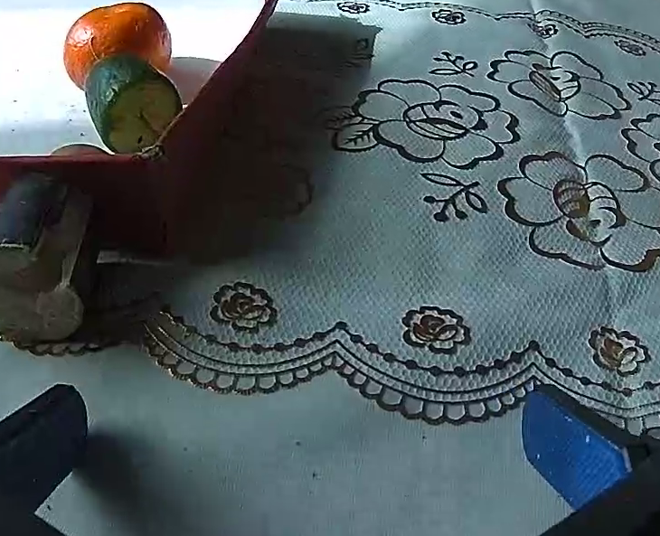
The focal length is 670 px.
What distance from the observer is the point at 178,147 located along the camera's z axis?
192mm

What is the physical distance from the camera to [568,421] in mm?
114

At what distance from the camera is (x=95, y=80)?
22.5cm

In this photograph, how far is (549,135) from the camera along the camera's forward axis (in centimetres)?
25.3

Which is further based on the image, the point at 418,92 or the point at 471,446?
the point at 418,92

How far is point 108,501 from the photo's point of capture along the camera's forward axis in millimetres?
137

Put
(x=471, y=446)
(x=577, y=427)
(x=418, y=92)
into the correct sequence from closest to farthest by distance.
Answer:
(x=577, y=427) < (x=471, y=446) < (x=418, y=92)

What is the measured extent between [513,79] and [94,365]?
0.218m

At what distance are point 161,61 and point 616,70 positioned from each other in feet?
0.712

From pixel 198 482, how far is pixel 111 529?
0.073 ft

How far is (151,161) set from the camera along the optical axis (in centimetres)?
17.6

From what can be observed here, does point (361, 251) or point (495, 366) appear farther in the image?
point (361, 251)

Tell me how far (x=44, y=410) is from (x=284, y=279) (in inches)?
3.55

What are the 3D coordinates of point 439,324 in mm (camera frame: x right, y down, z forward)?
(29, 15, 178)

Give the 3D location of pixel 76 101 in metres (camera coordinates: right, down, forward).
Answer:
(-0.105, -0.068, 0.261)

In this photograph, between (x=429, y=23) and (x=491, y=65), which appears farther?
(x=429, y=23)

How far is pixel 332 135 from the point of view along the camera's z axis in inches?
9.75

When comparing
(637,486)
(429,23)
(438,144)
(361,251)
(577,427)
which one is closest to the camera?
(637,486)

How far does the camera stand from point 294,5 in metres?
0.347

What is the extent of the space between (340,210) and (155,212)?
2.36 inches

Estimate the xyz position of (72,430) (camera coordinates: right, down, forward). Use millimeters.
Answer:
(-52, 33, 127)

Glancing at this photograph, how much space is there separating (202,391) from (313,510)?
0.137 feet

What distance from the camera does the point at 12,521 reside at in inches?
2.69
